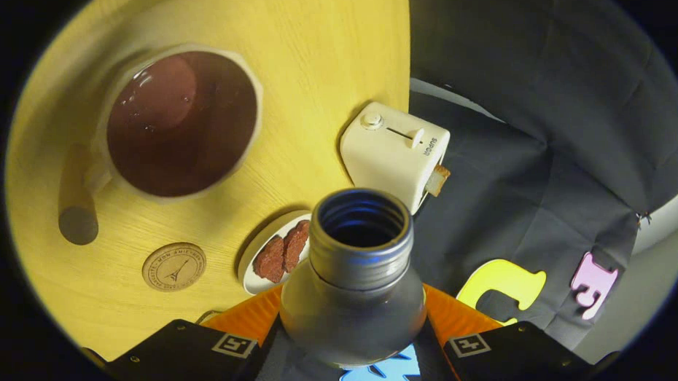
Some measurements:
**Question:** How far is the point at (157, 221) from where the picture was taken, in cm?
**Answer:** 18.0 cm

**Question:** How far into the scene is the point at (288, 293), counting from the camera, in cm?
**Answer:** 9.7 cm

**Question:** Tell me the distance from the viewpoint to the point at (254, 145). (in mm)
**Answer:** 254 mm

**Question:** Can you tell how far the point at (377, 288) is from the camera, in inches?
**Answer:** 2.9 in

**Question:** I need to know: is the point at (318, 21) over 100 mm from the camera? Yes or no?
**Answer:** yes

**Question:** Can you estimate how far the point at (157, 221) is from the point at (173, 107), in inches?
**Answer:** 4.8 in

